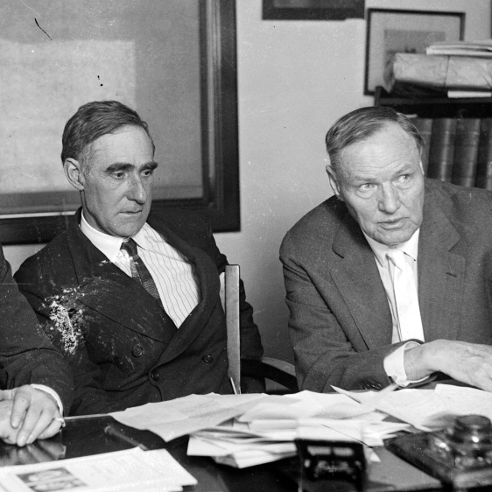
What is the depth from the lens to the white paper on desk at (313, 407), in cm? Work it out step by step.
Edge pixels: (245, 412), (371, 408)
Physical size across the view ≈ 23.1 cm
Size in pixels = √((371 − 245)² + (412 − 408)²) = 126 px
Focal length ≈ 780 px
Distance = focal length × physical size ÷ size in pixels = 780 × 23.1 ÷ 126 = 143.0 cm
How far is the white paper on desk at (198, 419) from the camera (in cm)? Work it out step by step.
Edge pixels: (125, 425), (270, 396)
Physical size across the view ≈ 27.8 cm
Size in pixels = √((270 − 125)² + (425 − 396)²) = 148 px
Distance = focal length × physical size ÷ size in pixels = 780 × 27.8 ÷ 148 = 146.5 cm
